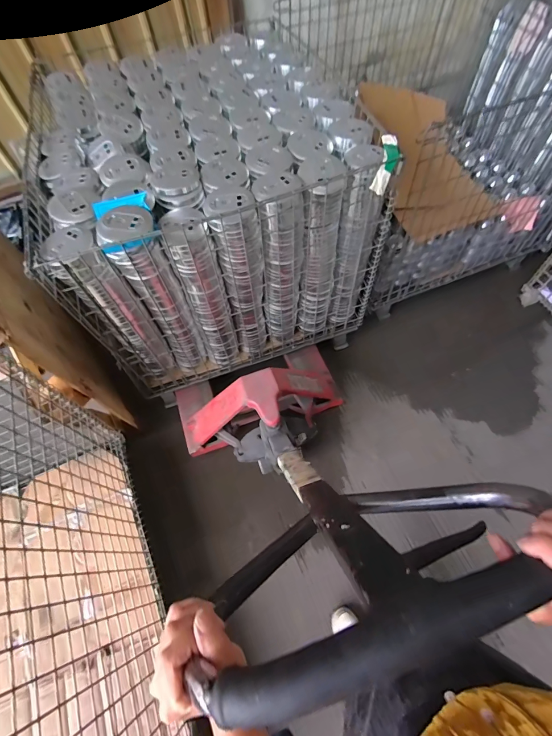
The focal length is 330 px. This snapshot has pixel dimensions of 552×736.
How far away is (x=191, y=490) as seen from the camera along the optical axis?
1.261 m

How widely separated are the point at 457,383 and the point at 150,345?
133.5 centimetres

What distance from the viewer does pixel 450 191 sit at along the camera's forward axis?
1.232 meters

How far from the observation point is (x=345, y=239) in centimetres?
113.7

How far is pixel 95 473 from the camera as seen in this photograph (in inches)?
39.72

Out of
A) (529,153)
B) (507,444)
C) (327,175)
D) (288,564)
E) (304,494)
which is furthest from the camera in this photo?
(529,153)

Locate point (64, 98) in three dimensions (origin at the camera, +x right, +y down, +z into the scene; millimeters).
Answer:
(-767, -973, 1241)

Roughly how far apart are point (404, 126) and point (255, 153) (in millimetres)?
1188

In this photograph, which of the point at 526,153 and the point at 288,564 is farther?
the point at 526,153

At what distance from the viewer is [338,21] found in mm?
1641

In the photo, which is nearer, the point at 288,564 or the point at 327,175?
the point at 327,175

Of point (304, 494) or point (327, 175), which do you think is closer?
point (304, 494)

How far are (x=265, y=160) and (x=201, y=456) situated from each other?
1.054m

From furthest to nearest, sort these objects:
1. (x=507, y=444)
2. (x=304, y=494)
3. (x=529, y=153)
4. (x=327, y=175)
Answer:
(x=529, y=153), (x=507, y=444), (x=327, y=175), (x=304, y=494)

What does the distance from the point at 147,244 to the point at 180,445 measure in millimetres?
805

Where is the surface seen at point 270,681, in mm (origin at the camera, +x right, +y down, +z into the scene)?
(-3, 206, 213)

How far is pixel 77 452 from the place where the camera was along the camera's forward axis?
96.2cm

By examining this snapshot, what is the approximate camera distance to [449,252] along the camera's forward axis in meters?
1.557

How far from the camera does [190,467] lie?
130.7cm

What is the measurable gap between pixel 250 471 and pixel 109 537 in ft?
1.708

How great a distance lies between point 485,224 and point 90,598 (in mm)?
1958

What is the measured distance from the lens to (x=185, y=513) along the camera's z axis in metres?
1.217

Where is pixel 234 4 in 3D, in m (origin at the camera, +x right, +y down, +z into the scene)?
(-0.230, -2.028, 1.936)
